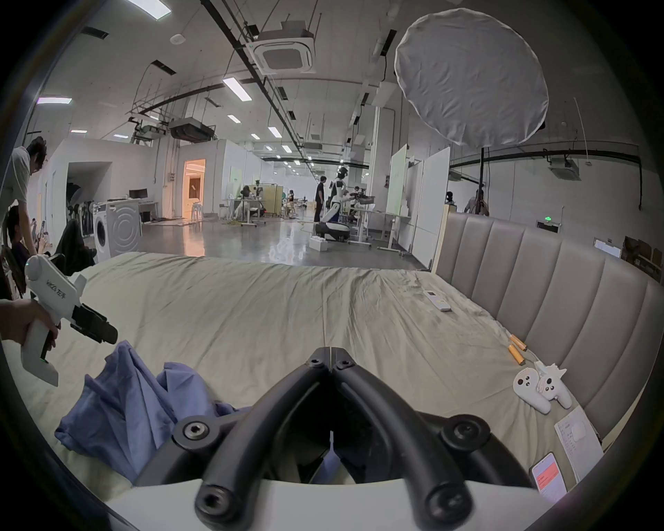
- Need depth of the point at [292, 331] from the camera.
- About 0.45 meters
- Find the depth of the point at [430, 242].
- About 2.56 meters
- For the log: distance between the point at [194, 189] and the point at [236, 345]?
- About 7.83 meters
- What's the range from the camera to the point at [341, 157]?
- About 6.89 meters
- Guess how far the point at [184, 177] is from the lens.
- About 5.36 meters
